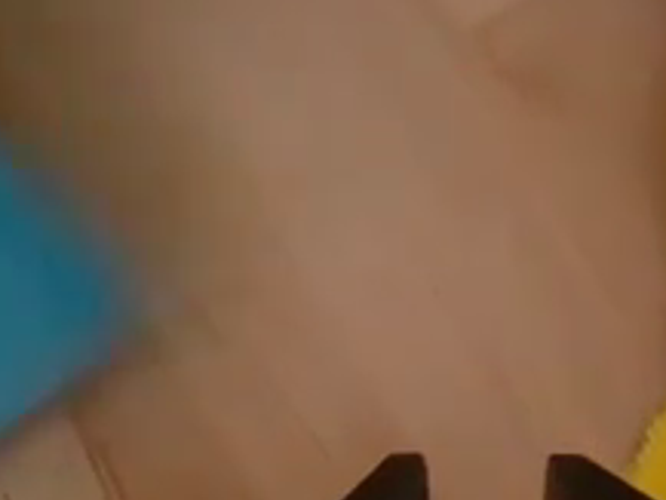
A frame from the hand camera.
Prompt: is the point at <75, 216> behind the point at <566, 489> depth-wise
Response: Yes

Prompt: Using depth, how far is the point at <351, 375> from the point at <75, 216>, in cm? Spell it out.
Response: Six centimetres

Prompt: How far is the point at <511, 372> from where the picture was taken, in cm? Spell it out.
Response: Seventeen centimetres

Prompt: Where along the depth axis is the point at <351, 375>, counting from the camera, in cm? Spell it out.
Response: Seventeen centimetres

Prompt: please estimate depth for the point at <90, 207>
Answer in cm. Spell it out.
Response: Eighteen centimetres

